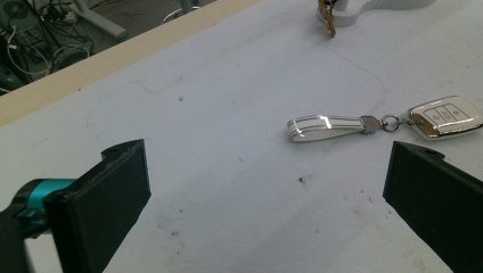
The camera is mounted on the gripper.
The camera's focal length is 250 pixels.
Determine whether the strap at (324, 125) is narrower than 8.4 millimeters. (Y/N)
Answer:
N
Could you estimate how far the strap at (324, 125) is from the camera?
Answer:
9.0 inches
